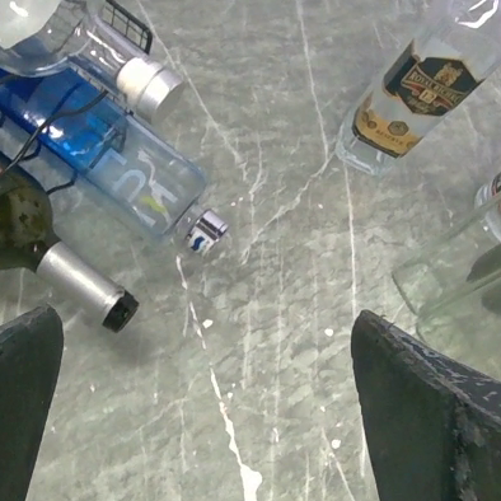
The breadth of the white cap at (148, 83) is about 4 cm.
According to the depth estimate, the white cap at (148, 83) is 32 cm from the camera.
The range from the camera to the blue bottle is 41 cm.
